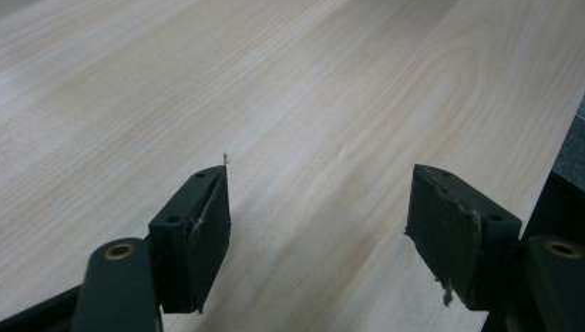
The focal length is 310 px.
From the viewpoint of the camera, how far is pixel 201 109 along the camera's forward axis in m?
0.135

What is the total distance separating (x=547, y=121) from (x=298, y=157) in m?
0.132

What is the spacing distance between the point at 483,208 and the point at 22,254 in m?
0.140

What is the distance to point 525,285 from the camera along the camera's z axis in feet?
0.203

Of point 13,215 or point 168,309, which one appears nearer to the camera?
point 168,309

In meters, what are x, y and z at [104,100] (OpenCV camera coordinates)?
(-0.080, -0.028, 0.132)

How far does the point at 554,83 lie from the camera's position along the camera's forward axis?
0.167 m

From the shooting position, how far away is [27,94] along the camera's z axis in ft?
0.422

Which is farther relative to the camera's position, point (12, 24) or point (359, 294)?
point (12, 24)

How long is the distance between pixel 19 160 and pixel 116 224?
46 mm

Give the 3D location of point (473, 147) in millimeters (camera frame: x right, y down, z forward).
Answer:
(85, -9, 143)

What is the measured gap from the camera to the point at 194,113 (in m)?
0.134

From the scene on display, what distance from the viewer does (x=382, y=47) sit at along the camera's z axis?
0.163 meters

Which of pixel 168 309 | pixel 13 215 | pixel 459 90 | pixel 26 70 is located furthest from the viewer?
pixel 459 90

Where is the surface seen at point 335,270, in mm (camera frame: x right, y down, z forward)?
(16, 38, 113)

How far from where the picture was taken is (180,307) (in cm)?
6.8

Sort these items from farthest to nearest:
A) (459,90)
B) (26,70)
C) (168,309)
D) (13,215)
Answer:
(459,90)
(26,70)
(13,215)
(168,309)

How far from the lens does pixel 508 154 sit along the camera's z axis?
143 mm

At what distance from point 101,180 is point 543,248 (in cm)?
13.5

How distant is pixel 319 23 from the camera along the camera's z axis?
0.541ft

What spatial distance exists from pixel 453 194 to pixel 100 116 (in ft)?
0.438
